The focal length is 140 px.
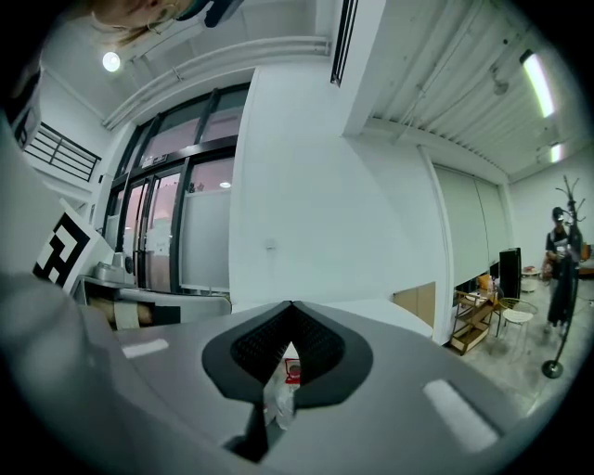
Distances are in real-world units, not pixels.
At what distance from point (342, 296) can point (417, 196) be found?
1282 mm

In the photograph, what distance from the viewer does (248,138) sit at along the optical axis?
4.225 ft

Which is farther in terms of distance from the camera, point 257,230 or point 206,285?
point 206,285

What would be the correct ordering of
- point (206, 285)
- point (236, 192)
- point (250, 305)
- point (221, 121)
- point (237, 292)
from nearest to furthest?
point (250, 305), point (237, 292), point (236, 192), point (206, 285), point (221, 121)

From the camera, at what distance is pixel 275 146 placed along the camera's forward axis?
4.151 feet

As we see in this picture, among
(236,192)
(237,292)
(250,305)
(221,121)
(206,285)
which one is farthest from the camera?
(221,121)

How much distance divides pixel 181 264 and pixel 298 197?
1.650 meters

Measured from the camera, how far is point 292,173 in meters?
1.220

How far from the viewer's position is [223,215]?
1.504 metres

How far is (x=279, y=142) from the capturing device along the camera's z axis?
127.0 cm

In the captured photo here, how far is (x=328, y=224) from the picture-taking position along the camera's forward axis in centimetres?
115.6

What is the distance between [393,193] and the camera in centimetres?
118.4

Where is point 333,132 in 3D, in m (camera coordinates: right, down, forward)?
(0.392, -1.104, 1.277)

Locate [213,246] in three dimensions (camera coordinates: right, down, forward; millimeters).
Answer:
(-952, 126, 1470)

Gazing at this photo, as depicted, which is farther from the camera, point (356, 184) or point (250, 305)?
point (356, 184)

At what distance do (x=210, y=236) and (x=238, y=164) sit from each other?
86.6cm

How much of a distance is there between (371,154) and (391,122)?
540 mm

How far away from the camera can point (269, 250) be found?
1.138 meters

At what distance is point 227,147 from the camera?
152.8 centimetres

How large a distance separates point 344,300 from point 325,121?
71.66 inches

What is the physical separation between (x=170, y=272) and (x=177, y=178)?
131.0cm

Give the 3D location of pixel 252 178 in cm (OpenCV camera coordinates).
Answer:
(-40.9, -52.8, 122.0)
